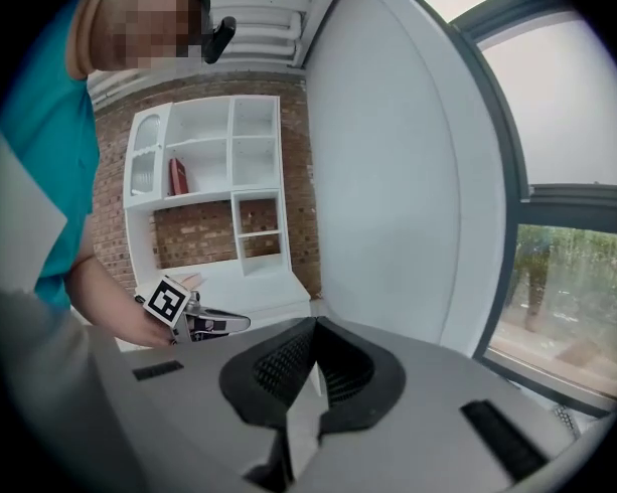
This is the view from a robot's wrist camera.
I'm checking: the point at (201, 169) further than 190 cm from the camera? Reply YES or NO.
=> NO
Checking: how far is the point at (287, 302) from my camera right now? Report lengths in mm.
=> 574 mm
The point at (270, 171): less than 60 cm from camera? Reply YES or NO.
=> NO
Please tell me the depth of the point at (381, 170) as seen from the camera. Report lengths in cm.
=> 51.8 cm
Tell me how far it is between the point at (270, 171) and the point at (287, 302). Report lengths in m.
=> 0.914 m
